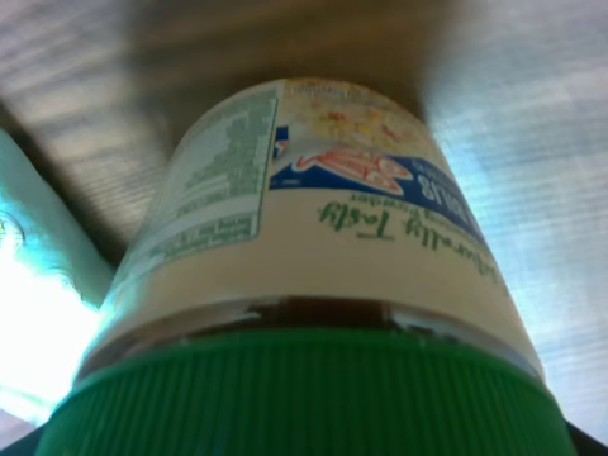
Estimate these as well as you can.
farther-by pixel (601, 207) vs pixel (286, 139)	3.2 centimetres.
pixel (123, 170) camera depth	11.1 centimetres.
measured depth of pixel (588, 98)	9.0 centimetres.
farther from viewpoint pixel (80, 427) vs pixel (85, 305)	Pixel (85, 305).
measured depth of pixel (537, 179)	10.5 centimetres.
